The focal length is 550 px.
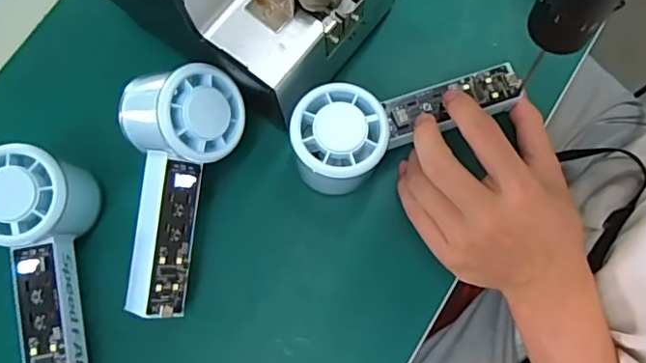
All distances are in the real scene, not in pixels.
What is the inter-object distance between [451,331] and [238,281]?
298mm

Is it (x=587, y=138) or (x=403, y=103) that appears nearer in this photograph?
(x=403, y=103)

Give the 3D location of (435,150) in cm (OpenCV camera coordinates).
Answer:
(6.3, -1.8, 30.5)

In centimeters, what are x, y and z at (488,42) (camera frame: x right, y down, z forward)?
(12.0, -10.1, 39.1)

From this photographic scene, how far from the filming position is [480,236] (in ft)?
1.040

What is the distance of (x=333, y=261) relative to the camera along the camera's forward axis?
1.201 ft

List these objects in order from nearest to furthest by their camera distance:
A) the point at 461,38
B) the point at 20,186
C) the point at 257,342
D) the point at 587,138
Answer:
the point at 20,186
the point at 257,342
the point at 461,38
the point at 587,138

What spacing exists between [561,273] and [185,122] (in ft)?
0.798

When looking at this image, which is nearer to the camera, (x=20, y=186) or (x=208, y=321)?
(x=20, y=186)

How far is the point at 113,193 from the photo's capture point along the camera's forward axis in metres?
0.400

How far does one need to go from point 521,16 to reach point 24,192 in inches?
13.65

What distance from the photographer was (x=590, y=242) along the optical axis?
44.1cm

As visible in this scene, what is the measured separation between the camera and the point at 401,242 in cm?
36.4

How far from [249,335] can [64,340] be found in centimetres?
10.7

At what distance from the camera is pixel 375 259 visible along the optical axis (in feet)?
1.198

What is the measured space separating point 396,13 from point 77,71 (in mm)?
238

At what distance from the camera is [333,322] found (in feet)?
1.178

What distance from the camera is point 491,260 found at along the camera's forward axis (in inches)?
12.98

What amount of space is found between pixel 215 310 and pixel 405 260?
127mm

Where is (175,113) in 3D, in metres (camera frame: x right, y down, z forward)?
(-0.084, -0.039, 0.320)

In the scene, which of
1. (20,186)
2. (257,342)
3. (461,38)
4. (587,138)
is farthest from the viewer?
(587,138)

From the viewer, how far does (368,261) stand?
1.197 feet

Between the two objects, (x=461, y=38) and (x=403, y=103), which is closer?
(x=403, y=103)
